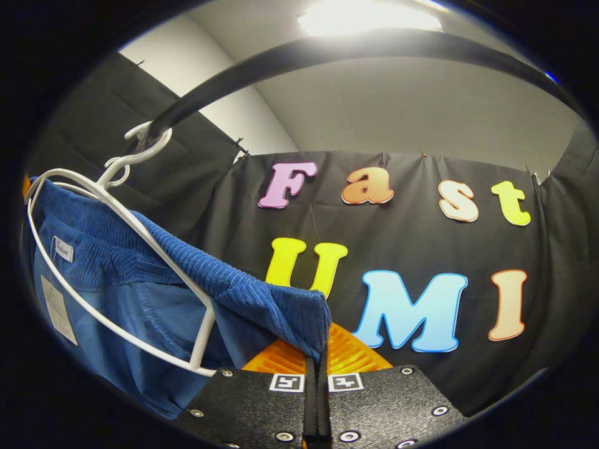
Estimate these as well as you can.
Prompt: Distance between the spot at (318, 243) and the spot at (191, 224) please
Give it in inches.
Response: ~28.3 in

Prompt: The spot at (306, 173) or the spot at (365, 357): which one is nearer the camera?
Response: the spot at (365, 357)

Prompt: farther from camera: the spot at (352, 96) than the spot at (311, 211)? (Y/N)
Response: Y

Prompt: how far away is the spot at (191, 224) from the camera in this shot
Give it in inches.
Response: ~39.7 in

